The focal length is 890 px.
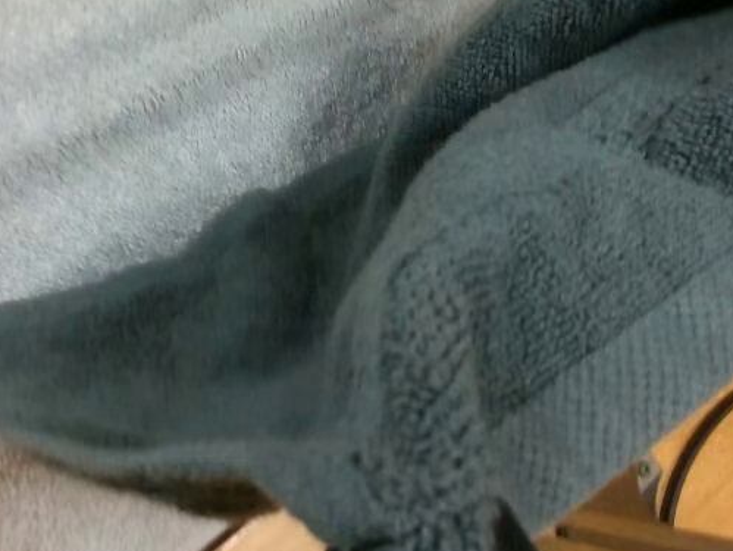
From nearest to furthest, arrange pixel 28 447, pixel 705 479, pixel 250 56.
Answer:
pixel 28 447 → pixel 250 56 → pixel 705 479

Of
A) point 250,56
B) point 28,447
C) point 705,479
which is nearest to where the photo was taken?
point 28,447

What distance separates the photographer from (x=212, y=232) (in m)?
0.34

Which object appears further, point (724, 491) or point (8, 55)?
point (724, 491)

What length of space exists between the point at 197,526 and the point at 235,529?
0.01 meters

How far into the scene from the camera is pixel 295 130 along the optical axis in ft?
1.22

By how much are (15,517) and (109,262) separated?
9.4 cm

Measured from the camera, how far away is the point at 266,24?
369 mm

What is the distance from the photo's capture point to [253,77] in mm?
365

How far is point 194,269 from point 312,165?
7.9 centimetres

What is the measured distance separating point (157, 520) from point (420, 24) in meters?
0.24

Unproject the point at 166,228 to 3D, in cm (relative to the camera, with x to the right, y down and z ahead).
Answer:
(-7.6, -1.8, 34.3)

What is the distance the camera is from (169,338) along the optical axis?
11.90 inches

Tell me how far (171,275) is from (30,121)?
0.07 metres

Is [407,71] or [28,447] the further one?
[407,71]

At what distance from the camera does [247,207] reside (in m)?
0.35

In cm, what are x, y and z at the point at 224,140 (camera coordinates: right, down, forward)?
(-5.6, -5.3, 35.7)

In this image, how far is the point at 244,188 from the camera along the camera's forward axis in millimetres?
359

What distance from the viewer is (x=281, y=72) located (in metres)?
0.37

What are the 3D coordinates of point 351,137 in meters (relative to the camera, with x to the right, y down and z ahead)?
(-0.006, -0.059, 0.383)

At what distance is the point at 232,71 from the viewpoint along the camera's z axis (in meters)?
0.36

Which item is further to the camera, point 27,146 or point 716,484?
point 716,484

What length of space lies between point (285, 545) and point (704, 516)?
9.13 inches
